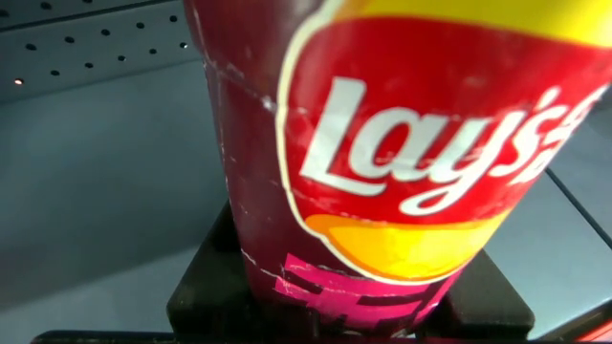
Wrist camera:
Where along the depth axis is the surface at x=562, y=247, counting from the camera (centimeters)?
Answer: about 20.5 centimeters
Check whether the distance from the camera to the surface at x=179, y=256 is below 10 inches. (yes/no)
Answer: yes
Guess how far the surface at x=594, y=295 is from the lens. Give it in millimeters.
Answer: about 193 millimeters
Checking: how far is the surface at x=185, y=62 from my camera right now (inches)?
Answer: about 10.6 inches
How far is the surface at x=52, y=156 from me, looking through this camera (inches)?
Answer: about 8.7 inches
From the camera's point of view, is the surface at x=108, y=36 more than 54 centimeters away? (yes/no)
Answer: no
